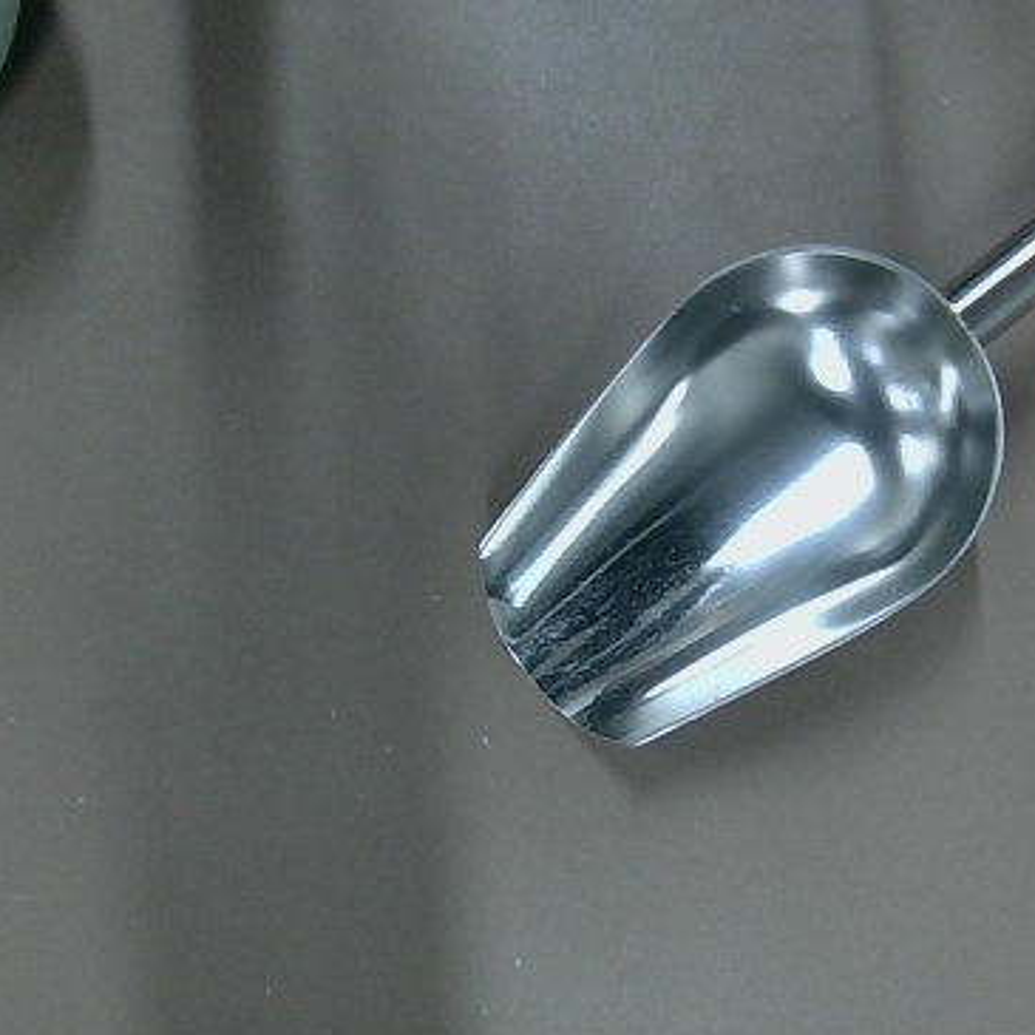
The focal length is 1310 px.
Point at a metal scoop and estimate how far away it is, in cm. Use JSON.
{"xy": [758, 497], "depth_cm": 34.3}
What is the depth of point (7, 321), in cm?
37.0
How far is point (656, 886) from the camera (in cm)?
36.7
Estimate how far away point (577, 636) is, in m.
0.353
